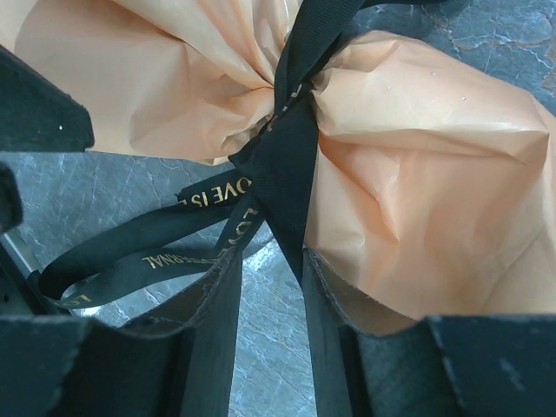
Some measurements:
**Question:** am I lined up on the orange-tan paper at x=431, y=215 to within 4 cm
(Y/N)
**Answer:** N

**Question:** What is the forward (approach-axis) distance from the jaw tips to the black ribbon? Answer in a sentence.
**Answer:** The along-axis distance from the fingertips to the black ribbon works out to 1.7 cm.

**Question:** Where does the black ribbon sit laterally compared with the fingertips? Answer in a sentence.
**Answer:** The lateral shift required before the jaws line up with the black ribbon is 0.2 cm left.

